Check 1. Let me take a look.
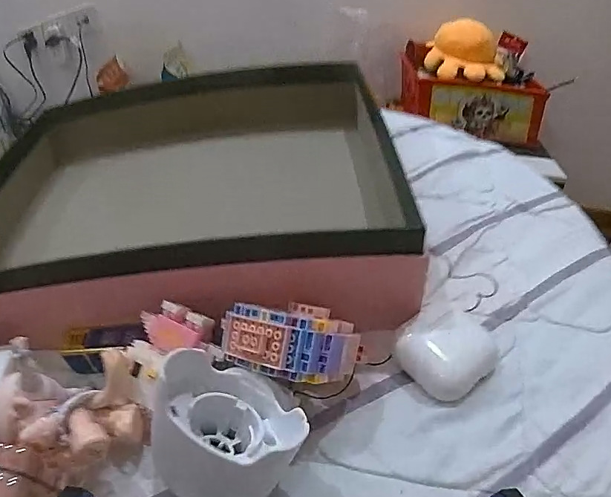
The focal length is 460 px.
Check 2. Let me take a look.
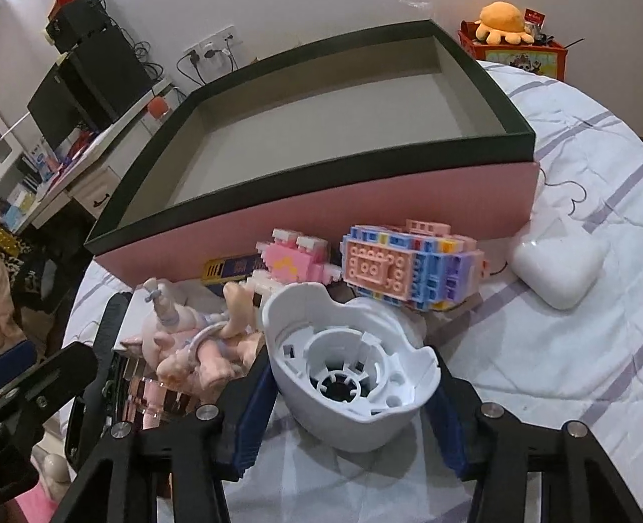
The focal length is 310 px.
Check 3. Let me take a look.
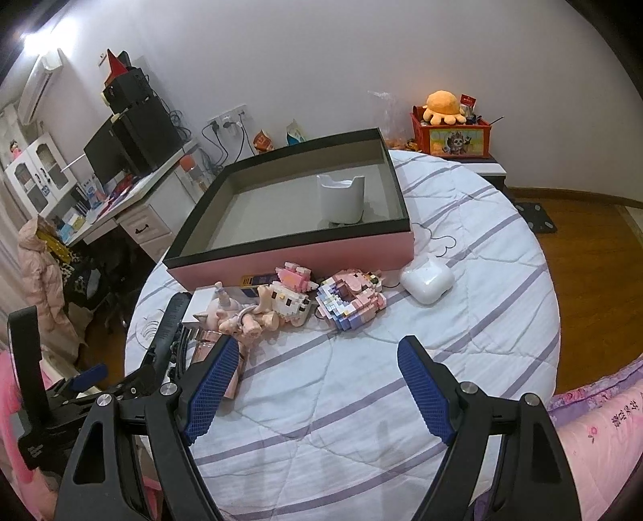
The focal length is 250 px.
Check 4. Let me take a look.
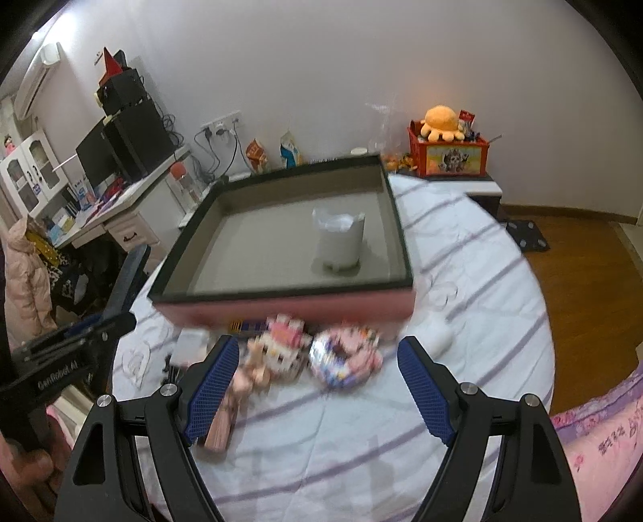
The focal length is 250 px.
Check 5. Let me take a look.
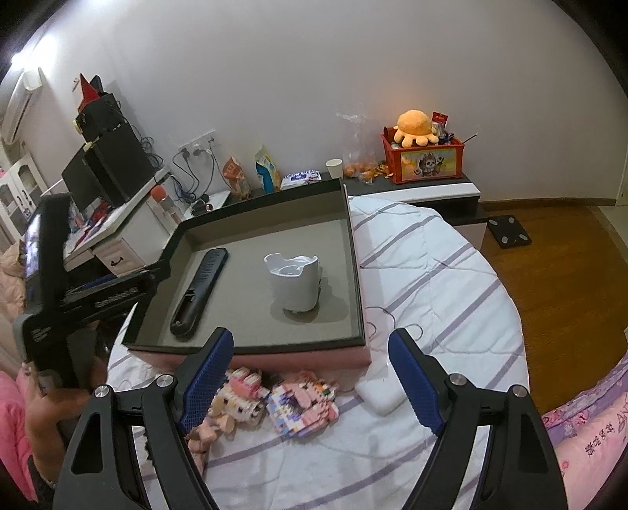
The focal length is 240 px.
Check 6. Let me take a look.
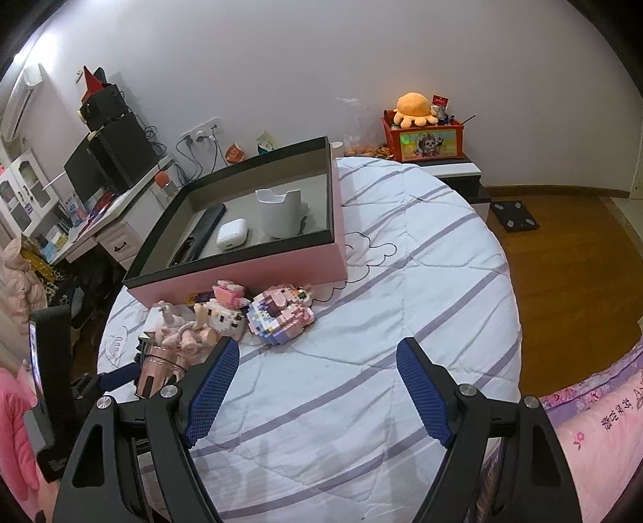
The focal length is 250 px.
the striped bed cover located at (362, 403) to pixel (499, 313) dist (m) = 0.131
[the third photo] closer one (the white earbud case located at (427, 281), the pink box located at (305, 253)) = white earbud case
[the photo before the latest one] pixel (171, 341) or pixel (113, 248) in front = pixel (171, 341)
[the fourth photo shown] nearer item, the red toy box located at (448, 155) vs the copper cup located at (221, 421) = copper cup
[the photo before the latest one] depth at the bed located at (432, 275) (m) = 0.238
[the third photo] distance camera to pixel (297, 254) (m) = 0.229
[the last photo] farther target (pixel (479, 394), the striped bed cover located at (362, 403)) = striped bed cover located at (362, 403)
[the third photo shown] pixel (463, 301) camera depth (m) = 0.186
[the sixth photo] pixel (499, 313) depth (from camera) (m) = 0.161
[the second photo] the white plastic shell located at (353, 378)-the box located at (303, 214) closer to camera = white plastic shell
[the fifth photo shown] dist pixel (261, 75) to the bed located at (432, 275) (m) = 1.072
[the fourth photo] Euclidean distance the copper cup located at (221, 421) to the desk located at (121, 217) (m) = 1.105
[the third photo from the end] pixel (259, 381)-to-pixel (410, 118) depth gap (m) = 0.718
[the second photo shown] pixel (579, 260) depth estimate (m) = 0.097
